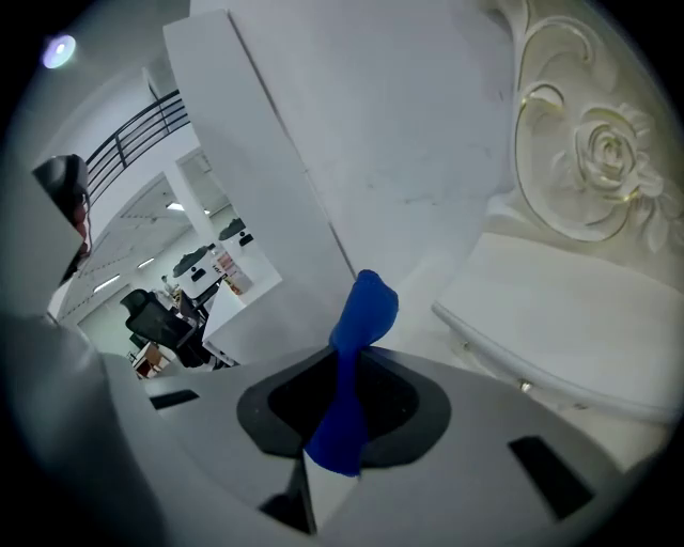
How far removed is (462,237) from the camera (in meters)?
0.217

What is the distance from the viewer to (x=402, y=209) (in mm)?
286

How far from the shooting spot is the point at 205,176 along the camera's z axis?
3121 mm

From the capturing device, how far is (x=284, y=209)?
481 millimetres

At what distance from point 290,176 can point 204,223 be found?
2.429 metres

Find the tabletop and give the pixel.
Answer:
(565, 310)

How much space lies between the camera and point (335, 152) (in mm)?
322

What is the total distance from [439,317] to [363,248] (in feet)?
1.282

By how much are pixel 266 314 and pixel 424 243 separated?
1.780 feet

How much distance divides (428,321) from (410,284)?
83 mm

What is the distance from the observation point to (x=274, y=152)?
40.9 centimetres

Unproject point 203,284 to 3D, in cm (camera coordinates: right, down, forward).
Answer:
(-158.3, 16.5, 145.8)

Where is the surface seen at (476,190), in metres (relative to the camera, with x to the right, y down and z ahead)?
(0.167, -0.102, 0.161)

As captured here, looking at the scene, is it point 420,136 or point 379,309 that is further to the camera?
point 420,136

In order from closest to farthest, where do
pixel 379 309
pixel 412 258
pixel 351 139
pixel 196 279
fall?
pixel 379 309 < pixel 351 139 < pixel 412 258 < pixel 196 279

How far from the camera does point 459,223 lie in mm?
209

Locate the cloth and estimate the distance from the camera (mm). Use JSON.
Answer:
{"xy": [366, 310], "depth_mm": 110}

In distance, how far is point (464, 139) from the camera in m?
0.132

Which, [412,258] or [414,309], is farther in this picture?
[412,258]
